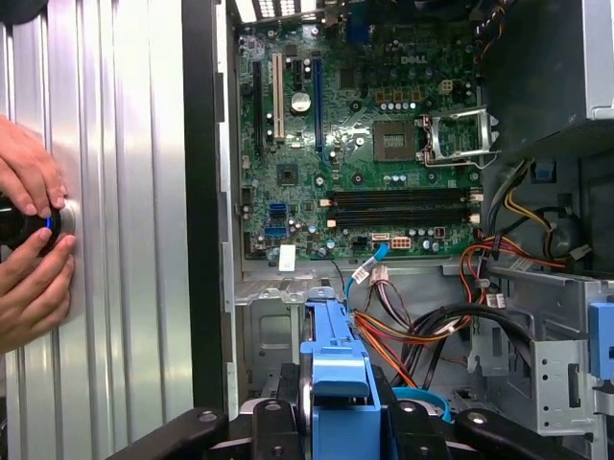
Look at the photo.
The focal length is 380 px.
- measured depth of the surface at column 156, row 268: 413 mm
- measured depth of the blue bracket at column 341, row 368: 118 mm
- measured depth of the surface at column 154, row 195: 411 mm
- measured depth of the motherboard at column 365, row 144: 385 mm
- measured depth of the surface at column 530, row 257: 341 mm
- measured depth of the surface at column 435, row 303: 395 mm
